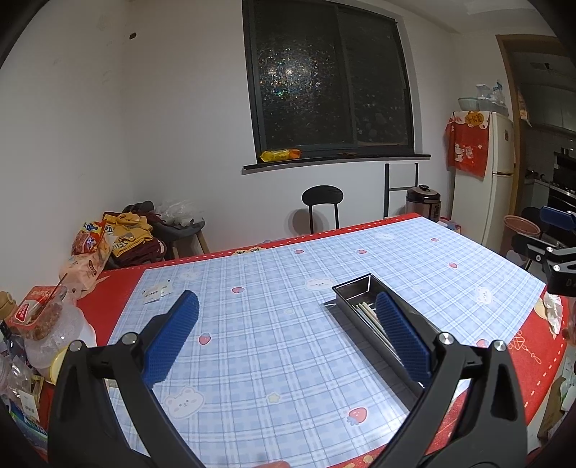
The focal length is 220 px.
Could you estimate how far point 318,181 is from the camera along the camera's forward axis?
146.3cm

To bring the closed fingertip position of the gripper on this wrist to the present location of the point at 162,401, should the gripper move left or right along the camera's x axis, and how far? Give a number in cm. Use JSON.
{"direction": "left", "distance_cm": 19.1}

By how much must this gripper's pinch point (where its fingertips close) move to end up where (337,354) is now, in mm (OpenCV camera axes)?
(79, 163, 179)

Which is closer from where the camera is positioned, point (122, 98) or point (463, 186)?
point (122, 98)

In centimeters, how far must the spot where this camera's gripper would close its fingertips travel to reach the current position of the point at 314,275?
40.9

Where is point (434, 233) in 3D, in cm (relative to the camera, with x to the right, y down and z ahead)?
(51.1, 0.8, 65.6)

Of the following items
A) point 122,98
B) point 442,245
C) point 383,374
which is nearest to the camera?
point 383,374

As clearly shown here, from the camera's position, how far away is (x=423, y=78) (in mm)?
1340

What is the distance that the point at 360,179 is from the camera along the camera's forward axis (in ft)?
5.029

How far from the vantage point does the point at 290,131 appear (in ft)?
4.629

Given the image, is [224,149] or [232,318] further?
[224,149]

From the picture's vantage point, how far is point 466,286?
382mm

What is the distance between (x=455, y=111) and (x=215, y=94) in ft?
6.944

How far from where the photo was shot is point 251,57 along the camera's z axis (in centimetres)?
113.5

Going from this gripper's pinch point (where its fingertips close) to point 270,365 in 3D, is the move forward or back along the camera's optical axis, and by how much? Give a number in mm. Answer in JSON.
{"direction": "forward", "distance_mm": 170}

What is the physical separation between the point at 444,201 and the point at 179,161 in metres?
2.335

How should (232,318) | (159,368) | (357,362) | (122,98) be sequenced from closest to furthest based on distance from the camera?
(159,368)
(357,362)
(232,318)
(122,98)

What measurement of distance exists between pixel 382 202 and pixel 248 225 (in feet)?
3.437

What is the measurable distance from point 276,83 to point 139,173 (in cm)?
107.4

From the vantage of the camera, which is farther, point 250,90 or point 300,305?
point 250,90

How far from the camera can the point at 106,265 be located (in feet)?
2.101

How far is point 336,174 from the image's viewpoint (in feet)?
4.845

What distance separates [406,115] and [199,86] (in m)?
1.689

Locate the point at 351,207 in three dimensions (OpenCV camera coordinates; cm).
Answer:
(47.1, -17.3, 159.1)

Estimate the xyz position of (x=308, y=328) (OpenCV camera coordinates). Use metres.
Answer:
(0.036, 0.176, 0.373)

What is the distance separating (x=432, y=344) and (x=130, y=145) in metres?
1.561

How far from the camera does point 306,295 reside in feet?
1.525
